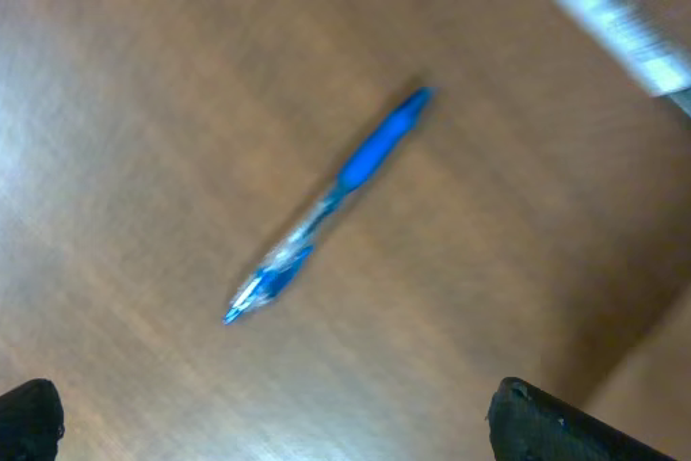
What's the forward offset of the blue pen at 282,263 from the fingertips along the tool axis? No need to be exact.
5 in.

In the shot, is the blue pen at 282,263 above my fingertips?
Yes.

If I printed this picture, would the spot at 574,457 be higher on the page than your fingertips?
No.

